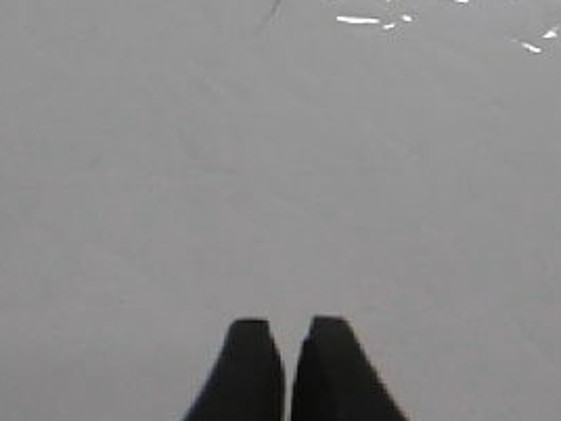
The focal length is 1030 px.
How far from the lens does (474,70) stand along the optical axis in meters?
0.282

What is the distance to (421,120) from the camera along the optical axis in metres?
0.278

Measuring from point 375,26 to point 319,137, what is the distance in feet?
0.120

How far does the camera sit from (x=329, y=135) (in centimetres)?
27.6

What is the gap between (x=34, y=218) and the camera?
26.7 centimetres

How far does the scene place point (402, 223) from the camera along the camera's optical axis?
271mm

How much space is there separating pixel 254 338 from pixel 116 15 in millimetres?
189

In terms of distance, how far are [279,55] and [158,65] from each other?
3.3 cm

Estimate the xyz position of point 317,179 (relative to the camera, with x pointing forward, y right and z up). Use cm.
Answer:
(27.3, 1.0, 0.8)

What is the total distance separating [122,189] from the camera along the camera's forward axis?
10.61 inches

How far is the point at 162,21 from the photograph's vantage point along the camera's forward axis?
28.0cm

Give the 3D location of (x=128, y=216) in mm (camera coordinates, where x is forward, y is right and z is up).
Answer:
(268, -39, -1)

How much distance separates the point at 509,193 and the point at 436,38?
47 millimetres

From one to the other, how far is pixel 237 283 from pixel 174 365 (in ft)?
0.083

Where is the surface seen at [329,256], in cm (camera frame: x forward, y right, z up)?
(26.9, 1.3, -1.2)

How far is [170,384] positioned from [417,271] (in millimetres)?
68

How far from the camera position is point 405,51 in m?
0.282

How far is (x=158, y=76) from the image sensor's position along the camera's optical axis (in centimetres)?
27.7
